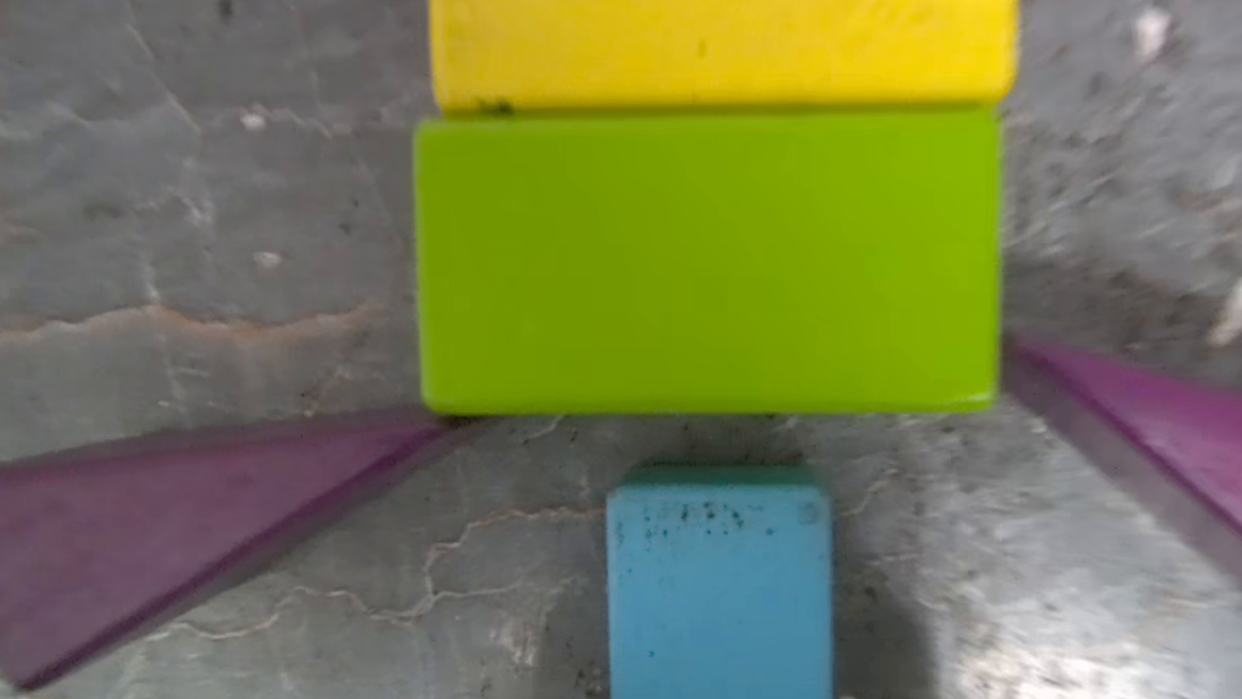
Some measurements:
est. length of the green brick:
0.060 m
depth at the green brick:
0.073 m
